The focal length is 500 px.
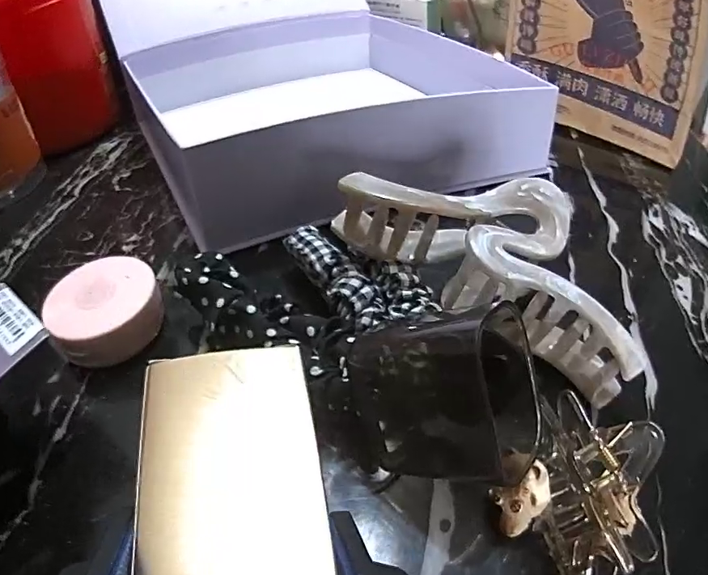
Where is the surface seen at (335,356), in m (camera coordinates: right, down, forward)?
(-0.006, 0.021, 0.151)

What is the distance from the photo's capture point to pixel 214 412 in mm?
119

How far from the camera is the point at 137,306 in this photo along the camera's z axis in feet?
0.572

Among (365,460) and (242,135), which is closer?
(365,460)

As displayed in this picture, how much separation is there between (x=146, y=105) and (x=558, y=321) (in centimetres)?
24.5

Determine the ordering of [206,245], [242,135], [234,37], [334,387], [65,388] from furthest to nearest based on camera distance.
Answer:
[234,37]
[206,245]
[242,135]
[65,388]
[334,387]

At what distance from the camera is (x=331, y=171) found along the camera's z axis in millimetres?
233

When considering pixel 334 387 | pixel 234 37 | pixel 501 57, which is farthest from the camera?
pixel 501 57

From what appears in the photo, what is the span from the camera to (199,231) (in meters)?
0.227

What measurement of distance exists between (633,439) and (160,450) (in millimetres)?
125

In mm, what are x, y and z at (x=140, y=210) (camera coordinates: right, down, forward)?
(-120, -48, 267)

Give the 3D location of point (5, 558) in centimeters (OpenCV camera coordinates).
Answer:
(-11.2, 8.6, 11.5)

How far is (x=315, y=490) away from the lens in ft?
0.341

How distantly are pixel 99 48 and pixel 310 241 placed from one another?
0.286 meters

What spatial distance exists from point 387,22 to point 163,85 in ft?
0.644

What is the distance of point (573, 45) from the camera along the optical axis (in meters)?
0.320

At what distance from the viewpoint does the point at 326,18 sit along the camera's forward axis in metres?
0.397

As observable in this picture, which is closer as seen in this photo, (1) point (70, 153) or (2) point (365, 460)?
(2) point (365, 460)

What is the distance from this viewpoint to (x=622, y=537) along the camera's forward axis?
113 millimetres

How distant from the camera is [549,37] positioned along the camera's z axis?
0.325m

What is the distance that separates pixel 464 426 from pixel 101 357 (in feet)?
0.444

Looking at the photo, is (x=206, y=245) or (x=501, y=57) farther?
(x=501, y=57)

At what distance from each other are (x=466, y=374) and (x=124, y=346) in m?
0.128
